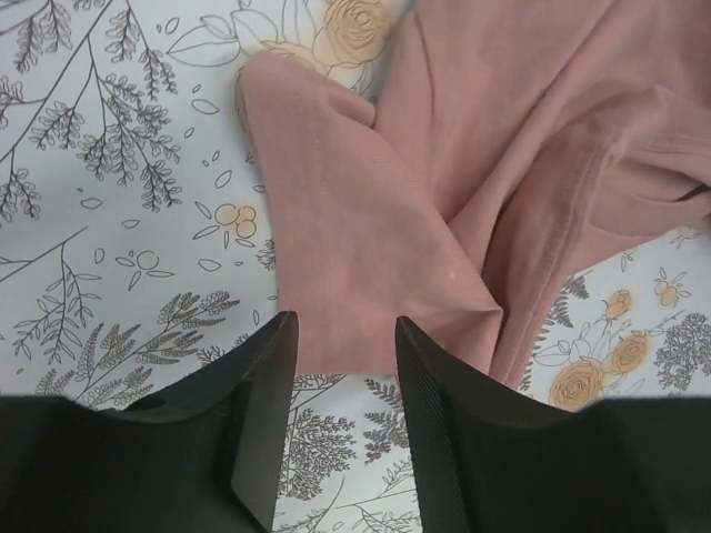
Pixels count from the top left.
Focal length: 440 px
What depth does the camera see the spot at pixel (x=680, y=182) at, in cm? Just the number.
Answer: 21.7
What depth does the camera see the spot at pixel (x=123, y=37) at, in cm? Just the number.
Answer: 15.1
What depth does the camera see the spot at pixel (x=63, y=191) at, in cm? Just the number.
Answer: 16.0
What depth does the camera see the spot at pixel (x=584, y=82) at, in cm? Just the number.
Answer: 18.5
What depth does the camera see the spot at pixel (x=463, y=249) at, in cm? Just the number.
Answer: 18.6
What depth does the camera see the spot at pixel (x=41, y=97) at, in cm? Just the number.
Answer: 15.0
